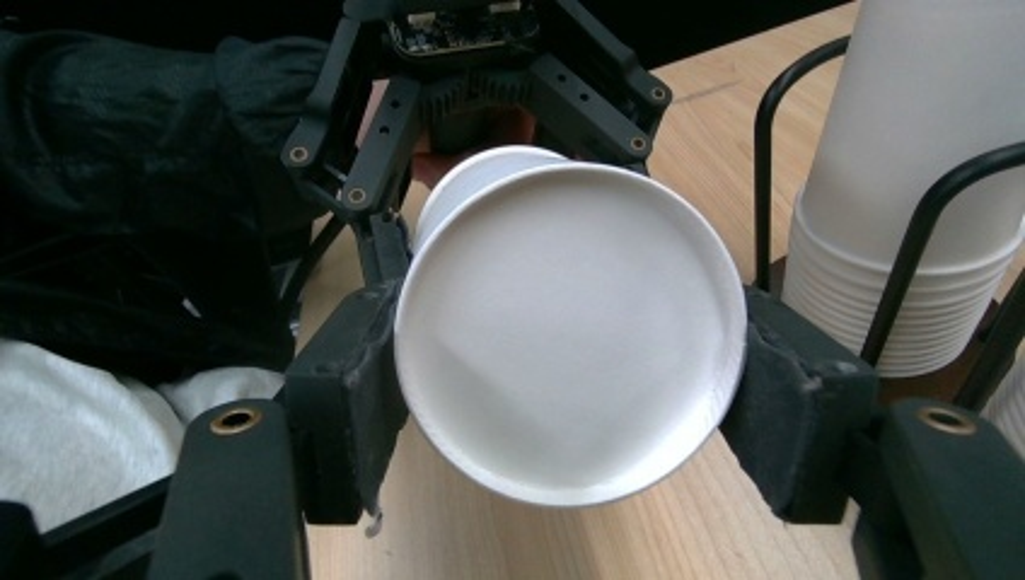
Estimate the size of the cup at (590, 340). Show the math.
Physical size: about 5.3 cm
Edges: (406, 279), (734, 389)
Size in pixels = sqrt((734 - 406)^2 + (389 - 279)^2) = 346 px
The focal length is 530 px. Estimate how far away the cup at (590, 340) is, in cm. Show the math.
Distance = focal length * physical size / size in pixels = 530 * 5.3 / 346 = 8.1 cm
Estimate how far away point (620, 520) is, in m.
0.23
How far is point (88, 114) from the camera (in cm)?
25.5
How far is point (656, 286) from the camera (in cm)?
8.2
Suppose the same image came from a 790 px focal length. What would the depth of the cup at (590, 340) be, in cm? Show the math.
Distance = focal length * physical size / size in pixels = 790 * 5.3 / 346 = 12.1 cm
